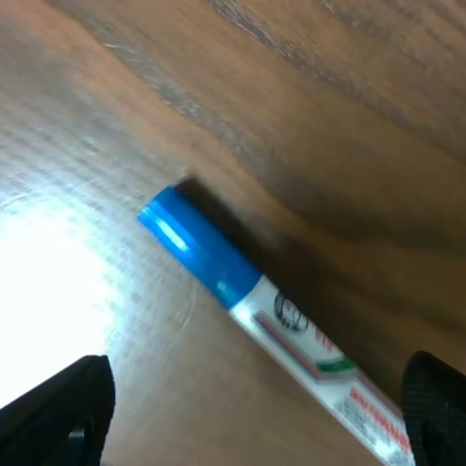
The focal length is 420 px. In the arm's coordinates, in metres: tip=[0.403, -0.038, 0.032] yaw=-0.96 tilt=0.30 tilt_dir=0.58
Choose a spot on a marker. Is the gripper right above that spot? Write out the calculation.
Marker: pixel (278, 328)
Where the gripper would land: (252, 338)
Offset right in the image ≈ 0.007 m
Offset up in the image ≈ 0.003 m
Image right, in the arm's axes = (cos(yaw), sin(yaw)) = (cos(-0.96), sin(-0.96)) = (0.574, -0.819)
Image up, in the arm's axes = (-sin(yaw), cos(yaw)) = (0.819, 0.574)
Move = offset right · image right + offset up · image up = 0.007 · (0.574, -0.819) + 0.003 · (0.819, 0.574) = (0.006, -0.004) m
New position = tip + move = (0.403, -0.038) + (0.006, -0.004) = (0.409, -0.042) m
Distance to move = √(0.006² + (-0.004)²) = 0.007 m
Lined up (within 0.02 m)? 0.007 < 0.02, so yes
